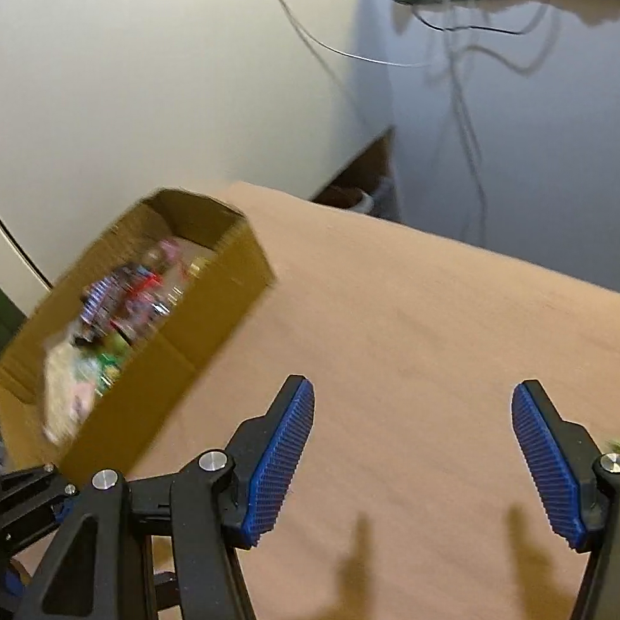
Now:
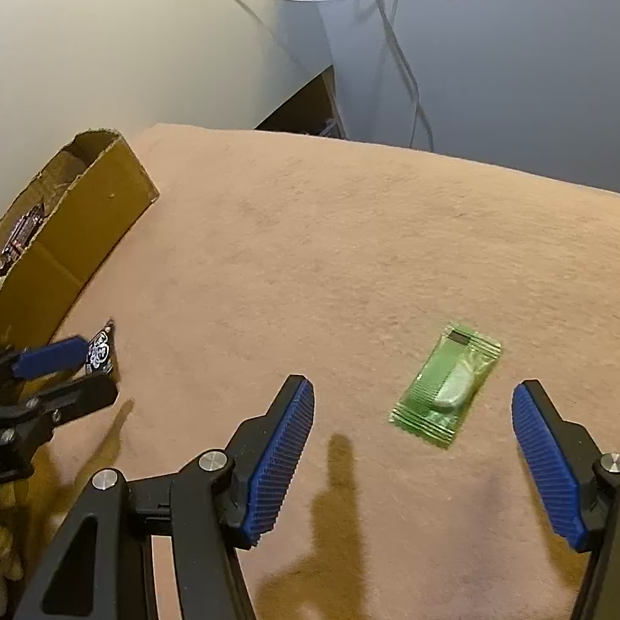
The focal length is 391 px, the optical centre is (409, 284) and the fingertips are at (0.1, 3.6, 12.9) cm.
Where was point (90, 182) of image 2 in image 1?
[216, 268]
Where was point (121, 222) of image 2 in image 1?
[242, 308]
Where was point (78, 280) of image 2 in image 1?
[192, 366]
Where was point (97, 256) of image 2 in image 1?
[215, 343]
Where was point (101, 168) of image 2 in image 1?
[227, 254]
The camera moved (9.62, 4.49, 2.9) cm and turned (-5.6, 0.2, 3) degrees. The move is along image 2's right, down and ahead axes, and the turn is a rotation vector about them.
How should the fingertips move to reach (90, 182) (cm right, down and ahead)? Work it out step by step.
Match in image 1: (216, 268)
Lens distortion: too large to triangulate
Depth by eye ≈ 19.8 cm
Right of the camera ≈ -22.3 cm
Down from the camera ≈ -7.1 cm
Offset = (right, down, depth) - fingertips = (-22.3, -7.1, 19.8) - (0.1, 3.6, 12.9) = (-22.4, -10.7, 6.9) cm
If I closed now, would that point be between the fingertips? no
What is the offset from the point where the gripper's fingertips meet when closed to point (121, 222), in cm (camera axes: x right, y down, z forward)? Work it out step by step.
Match in image 1: (242, 308)
Lens distortion: too large to triangulate
Depth by eye ≈ 23.5 cm
Right of the camera ≈ -21.8 cm
Down from the camera ≈ -4.7 cm
Offset = (right, down, depth) - fingertips = (-21.8, -4.7, 23.5) - (0.1, 3.6, 12.9) = (-21.9, -8.3, 10.6) cm
If I closed now, would that point be between the fingertips? no
